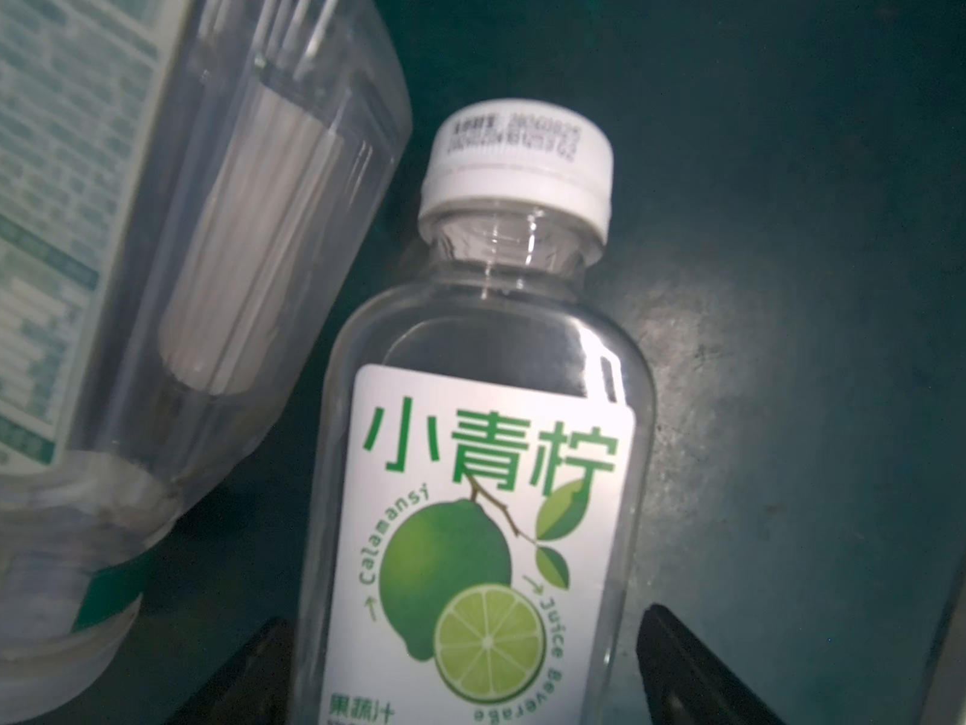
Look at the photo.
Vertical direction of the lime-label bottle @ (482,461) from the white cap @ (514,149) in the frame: down
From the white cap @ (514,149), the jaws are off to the left as seen in the photo.
